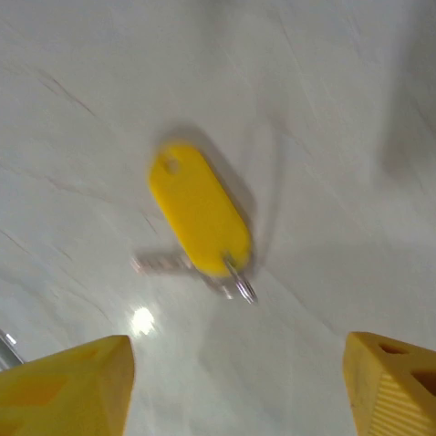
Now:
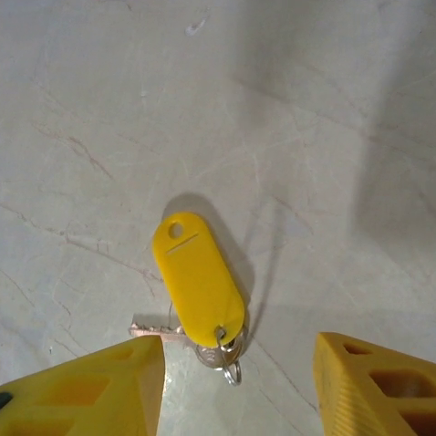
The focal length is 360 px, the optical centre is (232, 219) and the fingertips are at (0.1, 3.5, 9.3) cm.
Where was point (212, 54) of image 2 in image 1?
out of view
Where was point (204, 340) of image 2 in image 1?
[213, 270]
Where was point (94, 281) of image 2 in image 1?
[91, 224]
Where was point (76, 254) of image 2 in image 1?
[67, 200]
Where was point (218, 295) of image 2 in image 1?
[222, 226]
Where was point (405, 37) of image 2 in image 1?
out of view
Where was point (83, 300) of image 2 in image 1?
[82, 244]
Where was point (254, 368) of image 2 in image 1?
[264, 292]
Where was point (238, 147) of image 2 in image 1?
[229, 72]
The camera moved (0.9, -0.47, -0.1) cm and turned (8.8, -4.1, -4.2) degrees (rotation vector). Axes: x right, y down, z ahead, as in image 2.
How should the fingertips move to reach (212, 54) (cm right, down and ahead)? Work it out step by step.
Same point in image 1: out of view, so can't triangulate
Depth by eye ≈ 14.4 cm
Right of the camera = (x - centre x) × depth / focal length = (212 - 232) × 14.4 / 360 = -0.8 cm
Down from the camera = (y - centre y) × depth / focal length = (54 - 219) × 14.4 / 360 = -6.6 cm
Offset = (right, down, depth) - fingertips = (-0.8, -6.6, 14.4) - (0.1, 3.5, 9.3) = (-0.9, -10.1, 5.1) cm
If I closed now, would that point be between the fingertips? no
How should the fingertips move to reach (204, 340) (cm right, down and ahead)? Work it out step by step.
Same point in image 1: (213, 270)
Lens distortion: small
With the camera's turn undone = (213, 270) rotated by (-8.8, 4.1, 4.2) degrees = (233, 327)
Parallax in x = 233 - 204 = 29 px
Pixels from centre = 233 - 232 = 1 px
Depth = (focal length × move right - pixels from centre × move ahead) / parallax = (360 × 0.9 - 1 × (-0.1)) / 29 = (324 - (-0.1)) / 29 = 324.1 / 29 = 11.2 cm
Right of the camera = (x - centre x) × depth / focal length = (204 - 232) × 11.2 / 360 = -0.9 cm
Down from the camera = (y - centre y) × depth / focal length = (340 - 219) × 11.2 / 360 = 3.8 cm
Offset = (right, down, depth) - fingertips = (-0.9, 3.8, 11.2) - (0.1, 3.5, 9.3) = (-1.0, 0.3, 1.9) cm
If I closed now, would that point be between the fingertips? no
